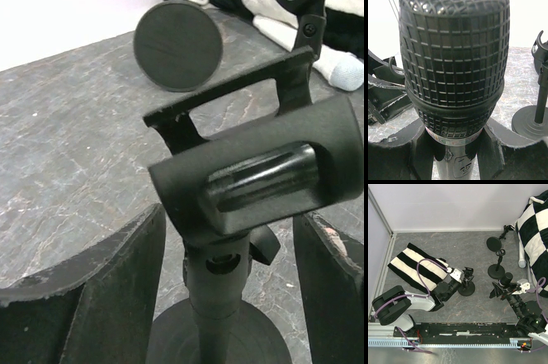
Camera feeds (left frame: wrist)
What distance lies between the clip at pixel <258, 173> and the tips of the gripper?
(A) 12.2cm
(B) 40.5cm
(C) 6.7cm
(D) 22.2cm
(C)
